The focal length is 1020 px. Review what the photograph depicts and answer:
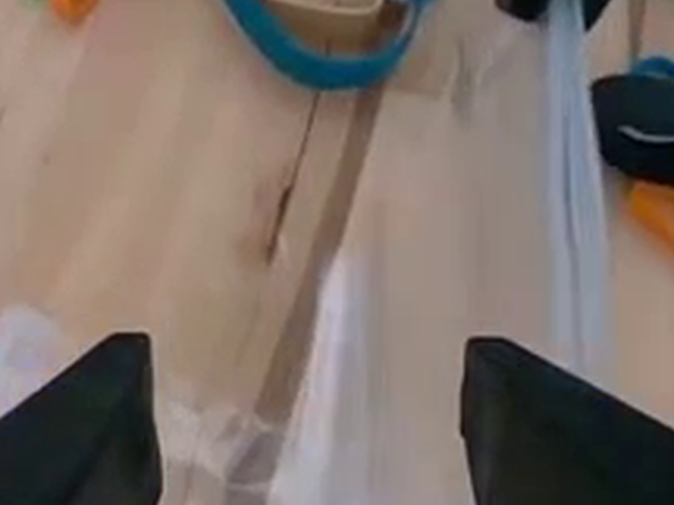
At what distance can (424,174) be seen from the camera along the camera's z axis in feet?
0.951

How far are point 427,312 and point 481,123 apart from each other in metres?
0.062

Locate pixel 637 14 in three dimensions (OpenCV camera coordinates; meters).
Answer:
(0.092, -0.074, 0.323)

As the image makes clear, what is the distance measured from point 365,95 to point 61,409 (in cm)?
22.4

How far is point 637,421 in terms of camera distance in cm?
8.8

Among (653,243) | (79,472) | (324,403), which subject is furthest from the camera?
(653,243)

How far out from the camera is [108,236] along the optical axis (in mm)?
269

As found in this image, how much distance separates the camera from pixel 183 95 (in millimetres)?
290

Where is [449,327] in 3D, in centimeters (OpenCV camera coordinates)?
(2.9, 2.0, 27.2)

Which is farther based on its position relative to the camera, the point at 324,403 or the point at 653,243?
the point at 653,243

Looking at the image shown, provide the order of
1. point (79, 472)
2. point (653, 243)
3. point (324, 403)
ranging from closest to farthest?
point (79, 472) → point (324, 403) → point (653, 243)

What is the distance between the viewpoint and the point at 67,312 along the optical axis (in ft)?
0.851

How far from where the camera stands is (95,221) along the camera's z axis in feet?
0.888

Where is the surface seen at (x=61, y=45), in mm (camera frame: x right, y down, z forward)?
(-82, -61, 291)

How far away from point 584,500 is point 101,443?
37 mm

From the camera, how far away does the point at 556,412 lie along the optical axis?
0.089 meters

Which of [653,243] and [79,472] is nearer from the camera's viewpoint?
[79,472]

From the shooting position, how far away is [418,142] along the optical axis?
11.57 inches

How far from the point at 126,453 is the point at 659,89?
0.775 ft

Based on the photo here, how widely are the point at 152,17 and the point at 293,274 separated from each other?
9.2 centimetres

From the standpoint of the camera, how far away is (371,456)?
0.256 metres

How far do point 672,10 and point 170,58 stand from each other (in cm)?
15.6
